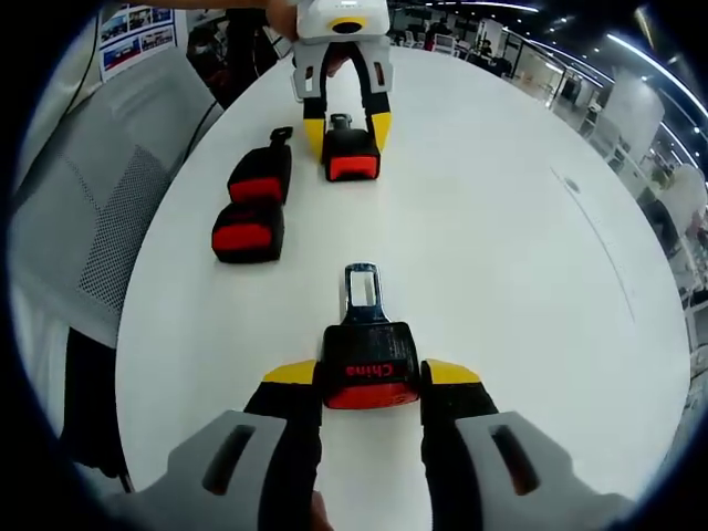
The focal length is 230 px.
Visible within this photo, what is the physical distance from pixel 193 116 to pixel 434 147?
1.311 feet

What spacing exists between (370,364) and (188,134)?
16.47 inches

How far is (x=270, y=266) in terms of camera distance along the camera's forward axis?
0.544 ft

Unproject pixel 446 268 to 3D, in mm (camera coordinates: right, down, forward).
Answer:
(67, 2, 175)

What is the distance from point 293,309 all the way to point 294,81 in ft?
0.674

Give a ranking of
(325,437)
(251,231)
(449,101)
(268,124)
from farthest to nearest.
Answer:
(449,101) → (268,124) → (251,231) → (325,437)

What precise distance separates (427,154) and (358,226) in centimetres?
15.8

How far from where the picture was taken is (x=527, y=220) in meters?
0.220

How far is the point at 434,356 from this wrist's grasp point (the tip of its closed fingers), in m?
0.045

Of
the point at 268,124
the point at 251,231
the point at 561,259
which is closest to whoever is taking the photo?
the point at 251,231

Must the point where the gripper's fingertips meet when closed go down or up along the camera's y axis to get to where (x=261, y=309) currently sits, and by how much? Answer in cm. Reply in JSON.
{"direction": "up", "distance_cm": 3.2}

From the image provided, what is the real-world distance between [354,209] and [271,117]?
25.7 cm

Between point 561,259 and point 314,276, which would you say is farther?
point 561,259

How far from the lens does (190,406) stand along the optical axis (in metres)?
0.104

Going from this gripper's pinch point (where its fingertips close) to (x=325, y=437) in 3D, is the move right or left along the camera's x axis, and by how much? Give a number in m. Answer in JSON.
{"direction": "left", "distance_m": 0.024}

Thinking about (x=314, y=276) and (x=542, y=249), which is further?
(x=542, y=249)

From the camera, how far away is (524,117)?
0.450 metres

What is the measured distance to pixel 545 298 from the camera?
16.6 centimetres

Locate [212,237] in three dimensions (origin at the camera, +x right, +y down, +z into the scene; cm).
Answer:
(-10.6, -2.1, 14.4)

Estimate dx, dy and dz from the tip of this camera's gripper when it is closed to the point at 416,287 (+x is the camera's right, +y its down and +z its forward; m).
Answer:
(0.036, -0.047, 0.039)

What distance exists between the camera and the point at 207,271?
159 mm

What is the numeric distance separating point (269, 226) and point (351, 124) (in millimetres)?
230

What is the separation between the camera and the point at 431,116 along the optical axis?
344mm

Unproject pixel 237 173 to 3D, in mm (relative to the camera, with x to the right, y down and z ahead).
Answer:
(-107, -80, 172)

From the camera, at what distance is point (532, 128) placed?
418mm

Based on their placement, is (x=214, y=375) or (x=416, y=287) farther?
(x=416, y=287)

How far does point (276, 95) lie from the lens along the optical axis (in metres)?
0.370
